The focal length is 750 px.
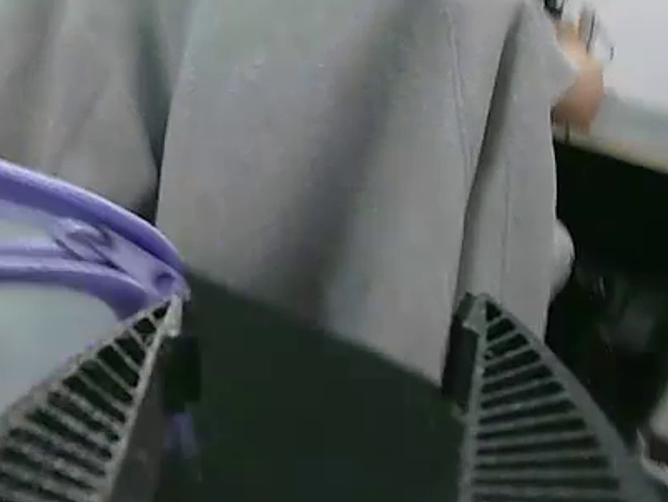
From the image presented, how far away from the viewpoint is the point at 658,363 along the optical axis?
160.5cm

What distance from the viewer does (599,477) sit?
9.2cm

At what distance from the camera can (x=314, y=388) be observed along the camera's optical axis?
0.441 m

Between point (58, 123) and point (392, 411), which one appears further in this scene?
point (58, 123)

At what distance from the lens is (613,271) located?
155.5 cm

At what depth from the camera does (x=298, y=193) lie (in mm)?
682

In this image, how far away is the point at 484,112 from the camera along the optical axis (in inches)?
23.88

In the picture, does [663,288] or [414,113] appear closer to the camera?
[414,113]

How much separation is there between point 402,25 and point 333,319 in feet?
0.927

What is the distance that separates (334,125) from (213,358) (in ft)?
0.908

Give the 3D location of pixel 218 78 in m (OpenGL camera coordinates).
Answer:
(-0.105, 0.157, -0.671)

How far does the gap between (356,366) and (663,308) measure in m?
1.251

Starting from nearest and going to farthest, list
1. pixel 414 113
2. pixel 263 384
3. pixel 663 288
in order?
1. pixel 263 384
2. pixel 414 113
3. pixel 663 288

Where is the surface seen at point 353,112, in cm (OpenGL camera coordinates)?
(1.7, 11.9, -64.1)

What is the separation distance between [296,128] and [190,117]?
0.112 meters

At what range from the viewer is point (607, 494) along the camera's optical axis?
0.089m

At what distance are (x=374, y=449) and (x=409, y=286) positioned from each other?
27.2cm

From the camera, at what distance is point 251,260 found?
710mm

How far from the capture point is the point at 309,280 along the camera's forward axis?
721mm

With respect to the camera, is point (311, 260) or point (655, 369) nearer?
point (311, 260)

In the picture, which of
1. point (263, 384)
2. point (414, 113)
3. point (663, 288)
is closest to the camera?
point (263, 384)

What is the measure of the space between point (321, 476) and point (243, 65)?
399mm

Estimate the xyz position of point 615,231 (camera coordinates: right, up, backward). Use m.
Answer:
(0.542, 0.040, -1.523)
